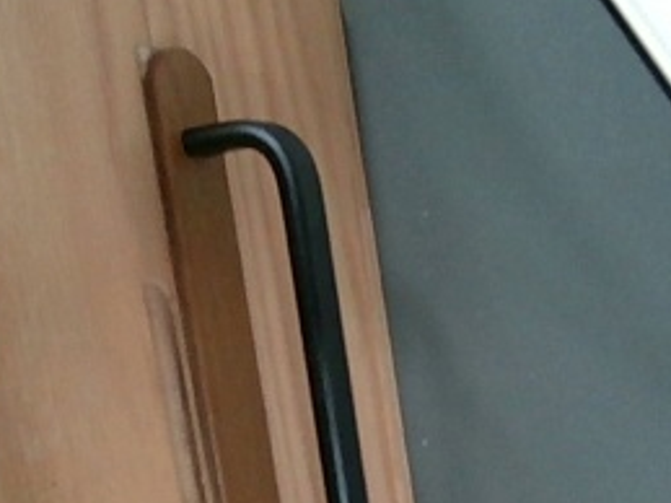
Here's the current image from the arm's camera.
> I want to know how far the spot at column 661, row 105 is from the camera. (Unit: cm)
34.7
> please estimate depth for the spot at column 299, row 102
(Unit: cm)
34.2
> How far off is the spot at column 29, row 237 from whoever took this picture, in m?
0.199
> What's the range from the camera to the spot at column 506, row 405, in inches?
14.8
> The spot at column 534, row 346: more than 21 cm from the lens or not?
Yes
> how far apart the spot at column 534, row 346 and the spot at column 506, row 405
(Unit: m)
0.025
